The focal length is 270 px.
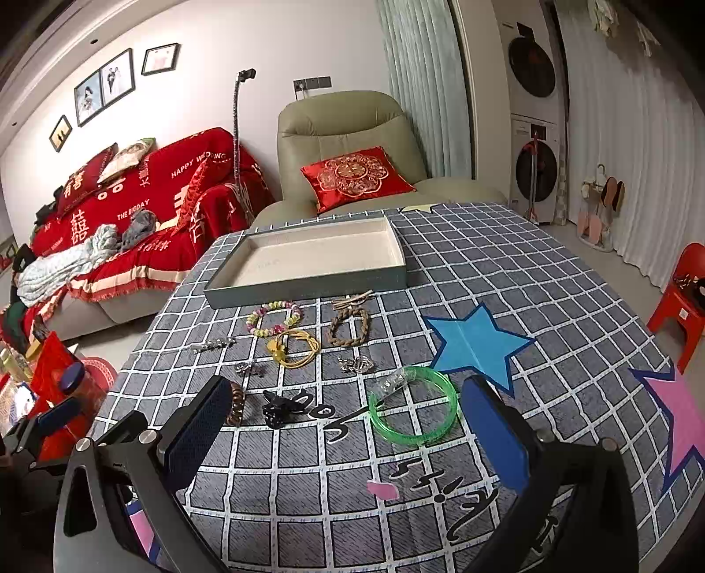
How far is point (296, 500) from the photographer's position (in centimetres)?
15.7

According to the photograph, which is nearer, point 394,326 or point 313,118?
point 394,326

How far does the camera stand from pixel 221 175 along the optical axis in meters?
1.15

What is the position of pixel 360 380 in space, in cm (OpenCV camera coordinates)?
(1.4, 7.4, 24.5)

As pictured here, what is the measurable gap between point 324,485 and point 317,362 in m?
0.13

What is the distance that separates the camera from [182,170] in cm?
133.4

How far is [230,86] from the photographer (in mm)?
1302

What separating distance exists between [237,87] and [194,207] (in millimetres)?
520

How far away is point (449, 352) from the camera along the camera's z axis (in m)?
0.26

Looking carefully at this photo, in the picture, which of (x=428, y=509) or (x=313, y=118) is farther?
(x=313, y=118)

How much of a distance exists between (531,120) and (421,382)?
2.07 m

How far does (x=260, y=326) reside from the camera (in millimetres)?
330

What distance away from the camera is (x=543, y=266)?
351 millimetres

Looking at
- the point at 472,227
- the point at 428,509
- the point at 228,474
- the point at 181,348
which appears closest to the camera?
the point at 428,509

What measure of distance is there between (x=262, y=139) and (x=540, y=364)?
193.7 cm

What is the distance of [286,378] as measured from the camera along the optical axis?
0.26 m

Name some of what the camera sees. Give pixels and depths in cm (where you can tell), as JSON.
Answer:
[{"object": "green armchair", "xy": [352, 145], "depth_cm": 124.3}, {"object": "yellow cord bracelet", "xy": [294, 348]}, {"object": "braided brown bracelet", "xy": [350, 326]}, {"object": "red stool", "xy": [680, 299]}, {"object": "empty grey tray", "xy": [304, 286], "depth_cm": 35.0}, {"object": "black clip", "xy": [280, 407], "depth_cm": 21.4}]

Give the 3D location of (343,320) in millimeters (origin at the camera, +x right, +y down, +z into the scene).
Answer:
(-2, 23, 318)
